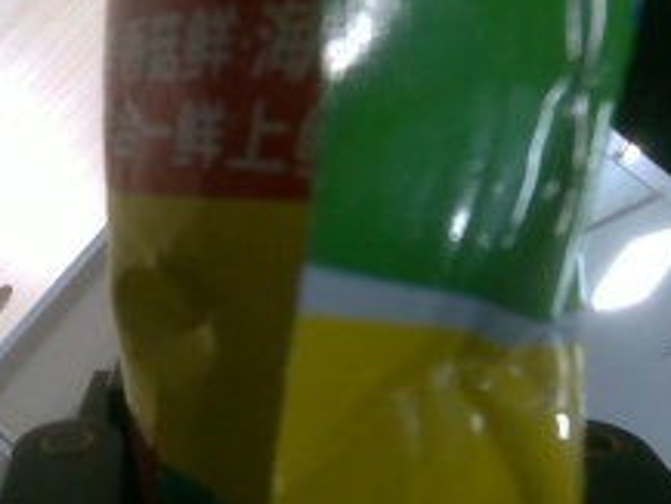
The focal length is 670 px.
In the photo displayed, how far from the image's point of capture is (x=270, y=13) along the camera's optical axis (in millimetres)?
53

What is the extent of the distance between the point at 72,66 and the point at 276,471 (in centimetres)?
39.4

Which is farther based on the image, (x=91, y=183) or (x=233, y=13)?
(x=91, y=183)

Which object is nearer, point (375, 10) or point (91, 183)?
point (375, 10)

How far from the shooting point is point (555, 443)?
0.06m

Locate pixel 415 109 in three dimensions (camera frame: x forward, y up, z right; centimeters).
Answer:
(5.5, 1.1, 0.6)

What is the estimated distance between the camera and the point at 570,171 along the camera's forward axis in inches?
2.37

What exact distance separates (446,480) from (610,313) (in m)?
3.36

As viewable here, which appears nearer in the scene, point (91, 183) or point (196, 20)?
point (196, 20)

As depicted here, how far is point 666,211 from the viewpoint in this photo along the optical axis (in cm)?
319.0

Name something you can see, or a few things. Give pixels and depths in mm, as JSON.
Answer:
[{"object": "snack bag", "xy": [378, 289], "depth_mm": 57}]

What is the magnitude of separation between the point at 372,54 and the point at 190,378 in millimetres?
32

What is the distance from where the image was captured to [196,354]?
0.196 feet

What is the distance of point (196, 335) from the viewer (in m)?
0.06

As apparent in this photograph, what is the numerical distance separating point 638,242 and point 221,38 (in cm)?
340.9

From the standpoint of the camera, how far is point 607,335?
3181 mm

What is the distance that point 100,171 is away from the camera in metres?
0.56

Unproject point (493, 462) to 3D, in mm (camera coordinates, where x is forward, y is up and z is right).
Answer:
(61, -19, 14)
